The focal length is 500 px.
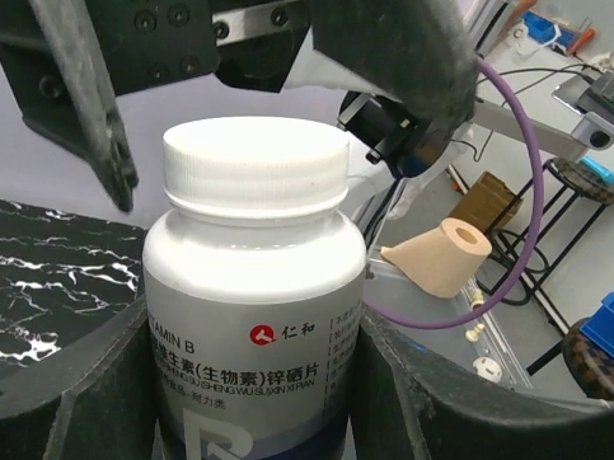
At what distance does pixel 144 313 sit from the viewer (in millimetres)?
121

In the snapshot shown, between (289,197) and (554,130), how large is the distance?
76.0 centimetres

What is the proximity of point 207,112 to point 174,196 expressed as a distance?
0.609 meters

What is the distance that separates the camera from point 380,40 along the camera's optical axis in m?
0.122

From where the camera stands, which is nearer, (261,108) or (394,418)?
(394,418)

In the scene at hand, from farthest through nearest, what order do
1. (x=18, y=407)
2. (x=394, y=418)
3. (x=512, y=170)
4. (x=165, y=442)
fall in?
(x=512, y=170) > (x=165, y=442) > (x=394, y=418) > (x=18, y=407)

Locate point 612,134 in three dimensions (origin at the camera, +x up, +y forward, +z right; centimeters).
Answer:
(9.8, 54.2, 31.3)

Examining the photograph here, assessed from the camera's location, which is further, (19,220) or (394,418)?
(19,220)

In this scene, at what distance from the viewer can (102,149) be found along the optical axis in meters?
0.081

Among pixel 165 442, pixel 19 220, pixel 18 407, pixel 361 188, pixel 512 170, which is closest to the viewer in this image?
pixel 18 407

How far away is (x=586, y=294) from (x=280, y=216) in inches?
107.93

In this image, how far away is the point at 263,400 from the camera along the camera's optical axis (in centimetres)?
10.1

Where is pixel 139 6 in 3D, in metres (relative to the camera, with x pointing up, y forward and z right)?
(0.064, 0.139, -0.048)

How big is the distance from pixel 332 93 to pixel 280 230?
63.1cm

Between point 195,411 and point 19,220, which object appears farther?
point 19,220

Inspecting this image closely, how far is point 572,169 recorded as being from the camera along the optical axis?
93.05 inches

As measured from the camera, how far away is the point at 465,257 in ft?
2.778

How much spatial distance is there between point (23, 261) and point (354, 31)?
23.59 inches

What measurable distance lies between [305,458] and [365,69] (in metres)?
0.098

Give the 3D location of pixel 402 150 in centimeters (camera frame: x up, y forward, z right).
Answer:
(7.1, 45.9, 8.4)

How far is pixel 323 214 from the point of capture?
0.325ft

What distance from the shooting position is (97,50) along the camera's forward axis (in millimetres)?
87

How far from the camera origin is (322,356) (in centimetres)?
10.3
